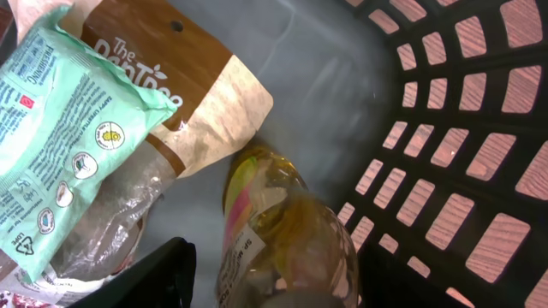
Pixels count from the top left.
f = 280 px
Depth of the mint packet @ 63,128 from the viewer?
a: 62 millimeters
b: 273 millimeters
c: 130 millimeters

c

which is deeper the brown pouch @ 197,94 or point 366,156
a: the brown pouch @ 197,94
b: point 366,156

b

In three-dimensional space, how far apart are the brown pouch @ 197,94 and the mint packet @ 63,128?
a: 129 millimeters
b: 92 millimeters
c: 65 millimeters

c

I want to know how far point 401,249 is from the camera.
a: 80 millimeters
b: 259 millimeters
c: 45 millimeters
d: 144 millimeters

d

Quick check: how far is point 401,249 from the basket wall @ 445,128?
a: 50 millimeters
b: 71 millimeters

b

